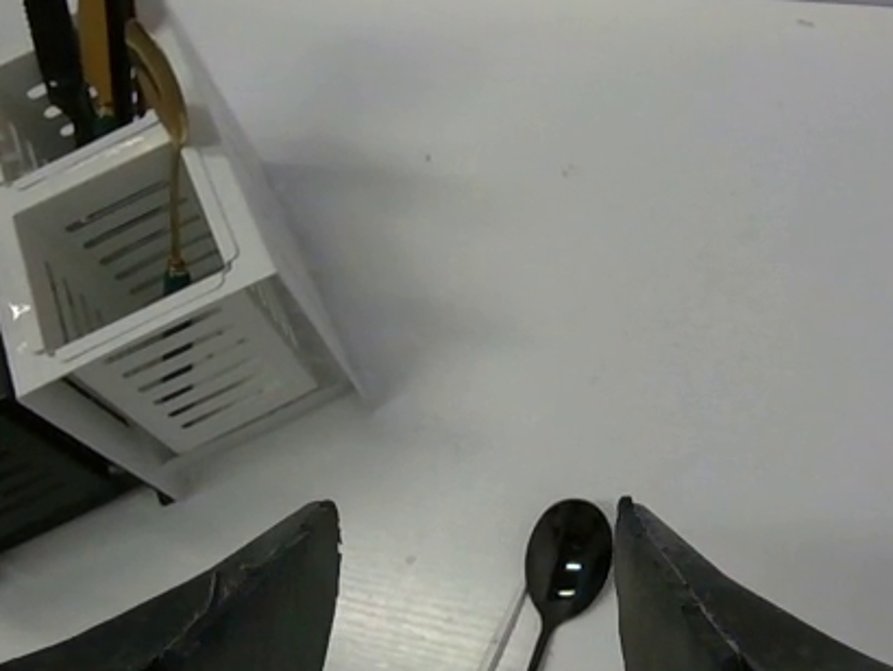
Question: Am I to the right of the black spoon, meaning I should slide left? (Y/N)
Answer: N

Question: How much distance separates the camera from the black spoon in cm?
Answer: Around 37.5 centimetres

